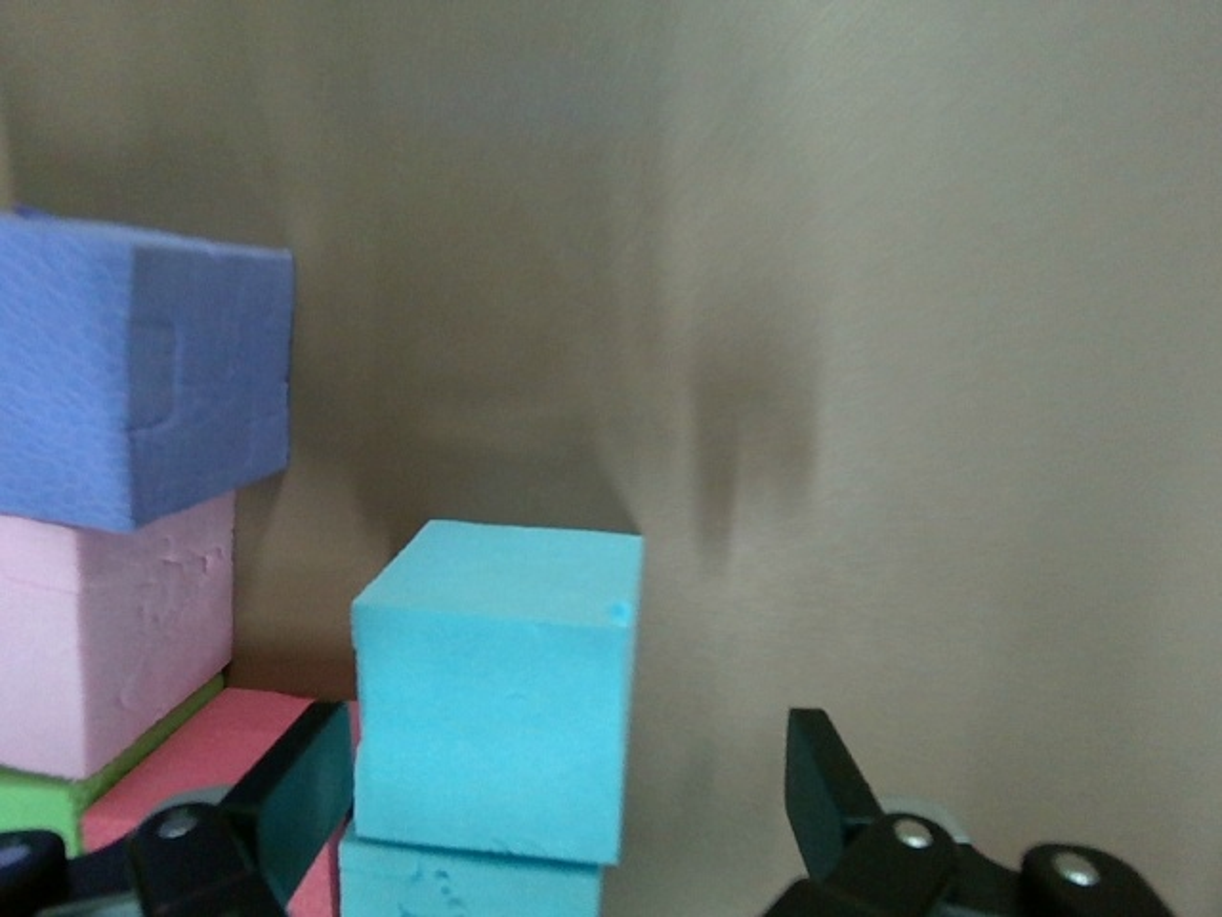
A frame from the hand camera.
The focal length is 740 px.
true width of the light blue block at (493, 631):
55 millimeters
